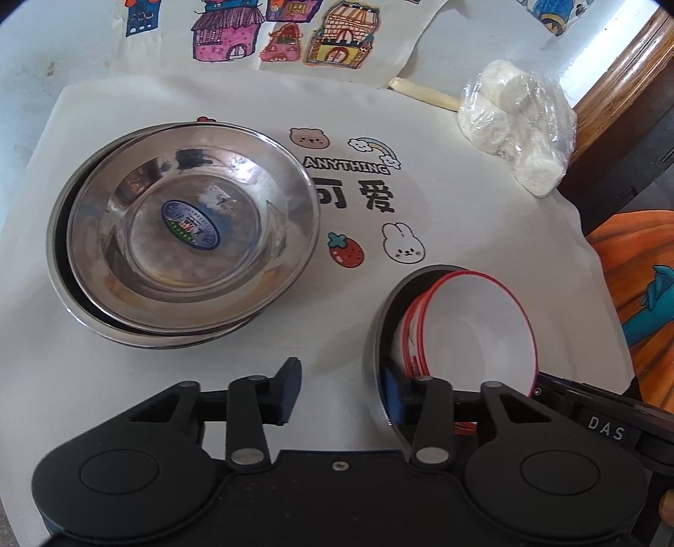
- Along the viewing direction, how far away is the cream stick at <426, 94>, in inches? A rough figure will do. Answer in a sentence.
- The distance between the camera and the cream stick at <426, 94> comes out to 15 in.
- How far is pixel <338, 155> from me, looking through this camera, in inches? A rough figure will do. Tell me briefly.
- The camera sees pixel <338, 155> at a depth of 11 in.
- How much more distant from the viewpoint is pixel <399, 170> than the steel bowl at <378, 336>, in inches? A rough figure will do. Answer in a sentence.
- Measured from the camera, pixel <399, 170> sits behind the steel bowl at <378, 336> by 6 in.
- Give the depth of pixel <278, 39> relative to the camera. (Unit: inches) A rough figure will do. Tell me briefly.
- In camera coordinates, pixel <278, 39> has a depth of 11 in.
- Pixel <468, 381> is less than 3 in from camera, true?
- nope
